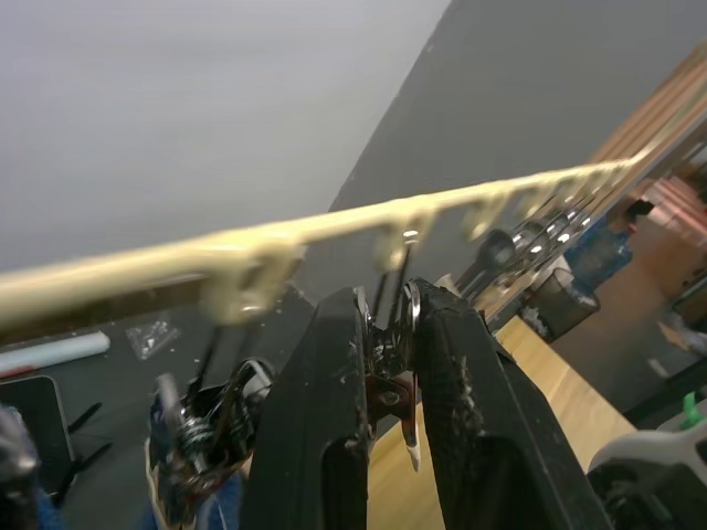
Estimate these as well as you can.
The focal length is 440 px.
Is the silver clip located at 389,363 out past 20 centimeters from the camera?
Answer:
nope
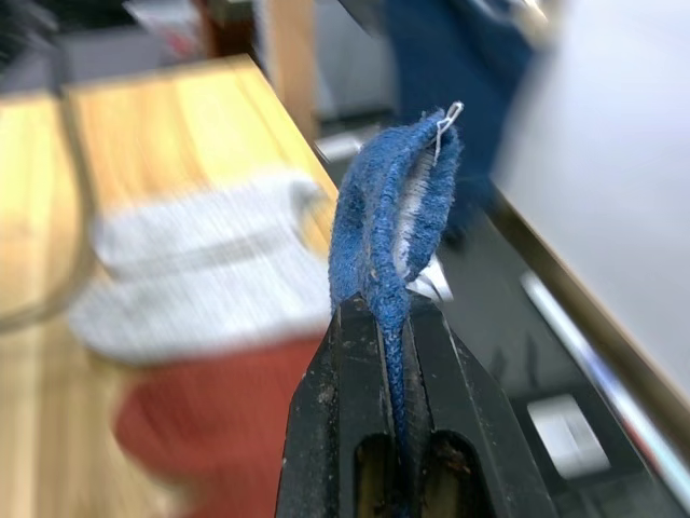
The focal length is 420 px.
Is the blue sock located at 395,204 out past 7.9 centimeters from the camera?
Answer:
yep
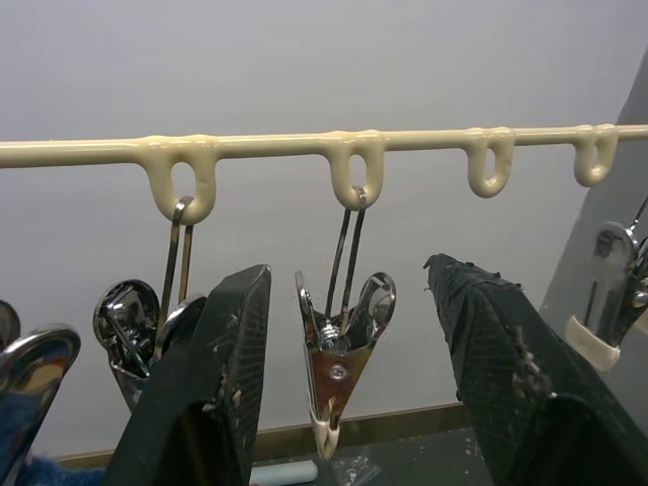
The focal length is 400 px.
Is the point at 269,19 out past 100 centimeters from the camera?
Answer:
nope
